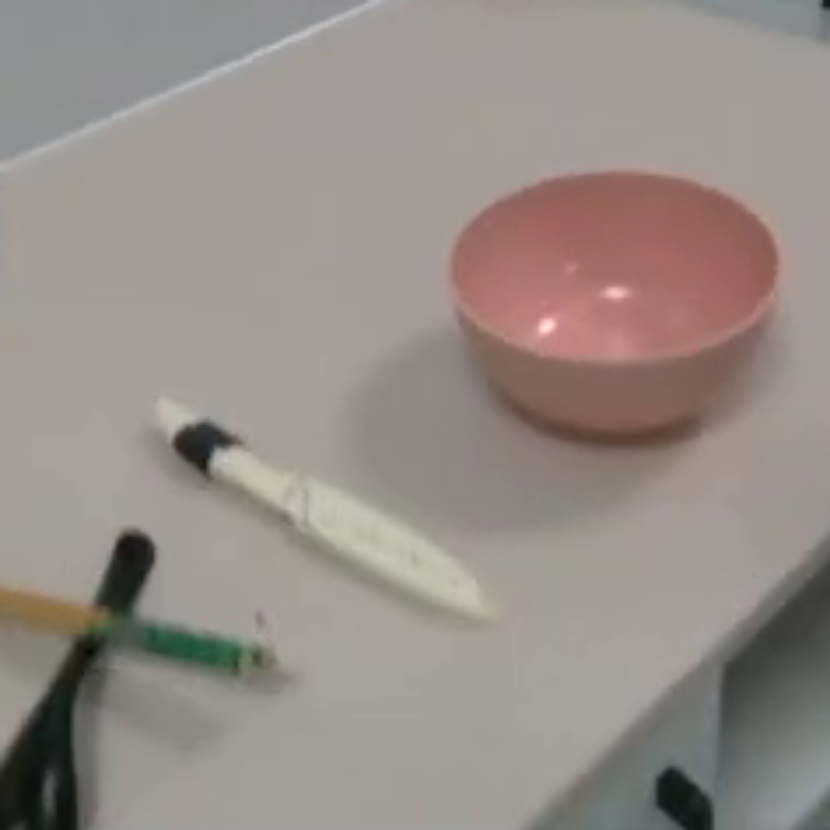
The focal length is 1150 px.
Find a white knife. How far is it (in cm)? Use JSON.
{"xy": [376, 541], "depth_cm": 47.8}
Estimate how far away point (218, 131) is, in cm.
86.1
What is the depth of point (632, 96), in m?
0.81
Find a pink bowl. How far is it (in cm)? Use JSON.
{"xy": [611, 260], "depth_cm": 58.1}
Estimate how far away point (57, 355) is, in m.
0.64
